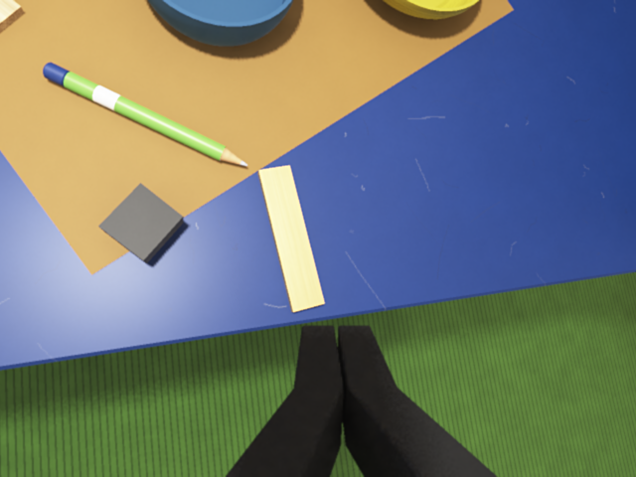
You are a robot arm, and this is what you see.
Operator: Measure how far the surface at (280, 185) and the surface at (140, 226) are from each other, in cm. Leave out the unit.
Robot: 8.4
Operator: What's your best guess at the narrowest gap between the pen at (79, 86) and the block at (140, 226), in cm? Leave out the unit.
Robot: 3.5
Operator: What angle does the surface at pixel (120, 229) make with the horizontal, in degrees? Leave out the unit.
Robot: 0
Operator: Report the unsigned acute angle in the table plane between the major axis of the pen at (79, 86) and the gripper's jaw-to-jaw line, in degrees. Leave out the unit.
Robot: 22
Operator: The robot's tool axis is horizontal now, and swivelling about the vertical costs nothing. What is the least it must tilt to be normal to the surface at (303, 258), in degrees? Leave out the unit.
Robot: 90
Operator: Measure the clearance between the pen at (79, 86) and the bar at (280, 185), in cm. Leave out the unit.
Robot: 0.8
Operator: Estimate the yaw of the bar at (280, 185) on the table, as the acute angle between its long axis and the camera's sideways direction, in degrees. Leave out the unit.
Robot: 75
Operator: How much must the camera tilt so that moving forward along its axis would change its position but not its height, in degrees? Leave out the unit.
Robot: 70
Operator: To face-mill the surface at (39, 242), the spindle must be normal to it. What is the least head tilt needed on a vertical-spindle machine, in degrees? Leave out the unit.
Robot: 0
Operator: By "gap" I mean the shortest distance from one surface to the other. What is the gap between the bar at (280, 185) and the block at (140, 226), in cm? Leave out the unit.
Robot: 4.9
